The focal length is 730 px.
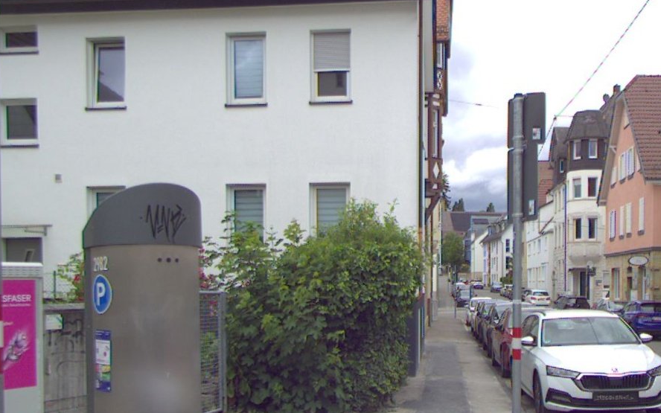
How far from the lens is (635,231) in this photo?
39.1 m

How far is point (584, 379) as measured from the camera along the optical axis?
30.4 ft

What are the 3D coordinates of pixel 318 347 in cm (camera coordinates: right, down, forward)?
(-15, 176, 941)

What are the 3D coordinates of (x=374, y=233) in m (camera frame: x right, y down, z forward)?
(0.70, 0.40, 11.25)

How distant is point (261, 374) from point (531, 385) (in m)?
3.91

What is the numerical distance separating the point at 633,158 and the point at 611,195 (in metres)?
5.44

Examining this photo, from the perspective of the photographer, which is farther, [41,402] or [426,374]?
[426,374]

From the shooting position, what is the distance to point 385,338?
11.1m

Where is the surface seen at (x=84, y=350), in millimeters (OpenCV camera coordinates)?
(-959, 544, 2896)

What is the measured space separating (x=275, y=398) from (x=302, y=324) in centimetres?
107

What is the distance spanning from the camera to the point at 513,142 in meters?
6.22

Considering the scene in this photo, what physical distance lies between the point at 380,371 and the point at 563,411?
2673 mm

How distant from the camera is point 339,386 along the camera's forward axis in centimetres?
969

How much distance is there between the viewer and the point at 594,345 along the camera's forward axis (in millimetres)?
9766

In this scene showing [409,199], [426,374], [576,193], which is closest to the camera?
[426,374]

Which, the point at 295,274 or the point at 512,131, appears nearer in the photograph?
the point at 512,131

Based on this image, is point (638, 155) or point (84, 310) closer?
point (84, 310)

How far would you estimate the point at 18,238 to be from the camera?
16.4m

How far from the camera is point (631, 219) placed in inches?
1578

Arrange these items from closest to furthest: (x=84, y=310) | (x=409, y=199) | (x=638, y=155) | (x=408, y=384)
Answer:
(x=84, y=310)
(x=408, y=384)
(x=409, y=199)
(x=638, y=155)

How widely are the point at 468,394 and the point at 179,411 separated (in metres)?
5.54

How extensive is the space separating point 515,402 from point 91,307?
8928mm

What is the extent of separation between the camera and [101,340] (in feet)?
9.62
